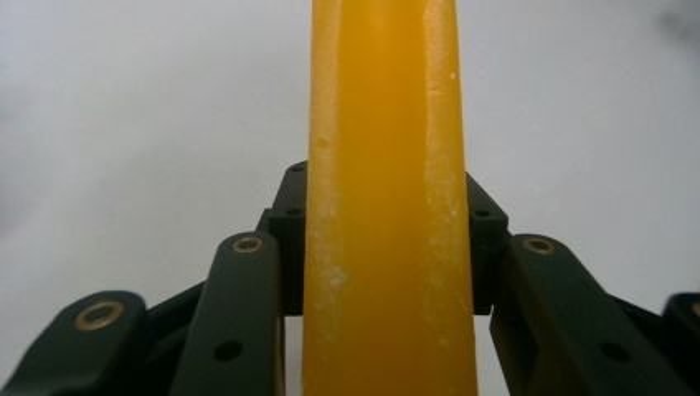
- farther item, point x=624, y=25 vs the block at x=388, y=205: Point x=624, y=25
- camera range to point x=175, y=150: 185 mm
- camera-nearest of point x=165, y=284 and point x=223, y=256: Point x=223, y=256
